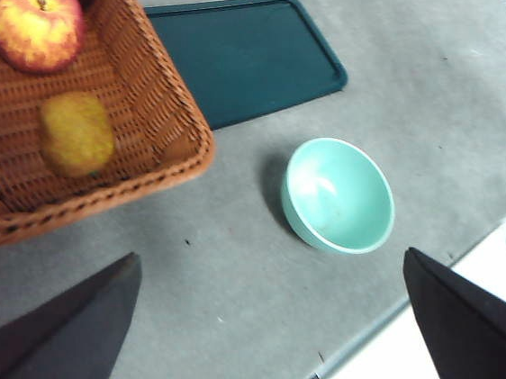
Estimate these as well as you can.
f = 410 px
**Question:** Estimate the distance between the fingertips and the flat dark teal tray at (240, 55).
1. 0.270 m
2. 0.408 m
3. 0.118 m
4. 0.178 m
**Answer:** 2

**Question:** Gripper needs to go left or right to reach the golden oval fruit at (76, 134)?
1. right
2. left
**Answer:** 2

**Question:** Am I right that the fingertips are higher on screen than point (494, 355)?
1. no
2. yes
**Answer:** 2

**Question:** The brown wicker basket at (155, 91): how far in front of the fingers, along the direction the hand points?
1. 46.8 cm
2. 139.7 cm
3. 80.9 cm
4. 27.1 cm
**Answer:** 4

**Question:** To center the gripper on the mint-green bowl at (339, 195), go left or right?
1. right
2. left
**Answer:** 1

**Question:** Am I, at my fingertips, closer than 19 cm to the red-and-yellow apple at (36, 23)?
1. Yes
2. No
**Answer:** 2

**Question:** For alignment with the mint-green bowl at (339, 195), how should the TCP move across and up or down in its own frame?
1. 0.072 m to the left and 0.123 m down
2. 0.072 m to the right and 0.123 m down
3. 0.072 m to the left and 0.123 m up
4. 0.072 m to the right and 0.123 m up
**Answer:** 2

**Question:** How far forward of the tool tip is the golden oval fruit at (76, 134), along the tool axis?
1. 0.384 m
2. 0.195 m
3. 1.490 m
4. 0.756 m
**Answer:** 2

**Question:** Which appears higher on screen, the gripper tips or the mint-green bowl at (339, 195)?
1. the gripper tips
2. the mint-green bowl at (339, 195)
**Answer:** 2

